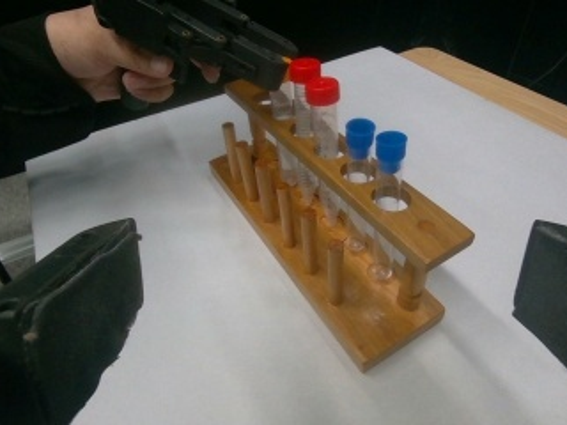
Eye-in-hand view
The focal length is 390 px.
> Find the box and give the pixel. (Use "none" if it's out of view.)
none
> Quick one: depth of the wooden rack near (x=374, y=266)? (Use "none" if it's out of view.)
10.4 inches.
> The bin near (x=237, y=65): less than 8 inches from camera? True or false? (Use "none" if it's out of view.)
none
